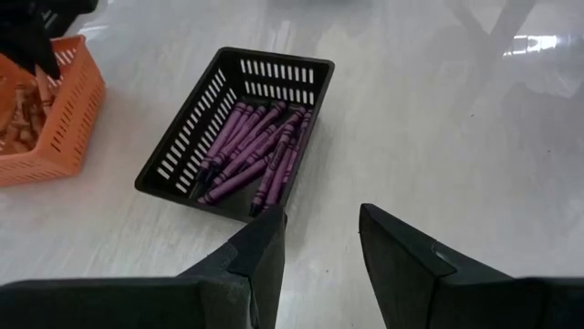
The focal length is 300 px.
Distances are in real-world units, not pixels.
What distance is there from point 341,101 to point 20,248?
0.321 m

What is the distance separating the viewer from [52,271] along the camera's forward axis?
0.781 ft

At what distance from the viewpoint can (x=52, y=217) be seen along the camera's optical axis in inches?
10.46

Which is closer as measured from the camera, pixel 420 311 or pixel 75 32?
pixel 420 311

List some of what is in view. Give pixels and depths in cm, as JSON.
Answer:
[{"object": "black basket", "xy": [186, 137], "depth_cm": 25.4}]

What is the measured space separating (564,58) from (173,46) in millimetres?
452

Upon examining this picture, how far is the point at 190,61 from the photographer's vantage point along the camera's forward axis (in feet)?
1.200

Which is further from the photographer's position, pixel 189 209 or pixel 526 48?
pixel 526 48

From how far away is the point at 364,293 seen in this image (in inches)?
8.21

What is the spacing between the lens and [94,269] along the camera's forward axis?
0.775 ft

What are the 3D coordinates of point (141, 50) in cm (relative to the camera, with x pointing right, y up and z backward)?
(-20.2, 15.4, -38.8)

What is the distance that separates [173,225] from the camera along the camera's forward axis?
9.87 inches

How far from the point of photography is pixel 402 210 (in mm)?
238

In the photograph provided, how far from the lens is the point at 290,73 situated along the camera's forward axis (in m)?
0.281

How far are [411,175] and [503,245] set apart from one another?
0.272 feet

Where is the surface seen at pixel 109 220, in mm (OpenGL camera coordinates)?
(-163, -47, -258)

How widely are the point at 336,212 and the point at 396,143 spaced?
0.294 feet
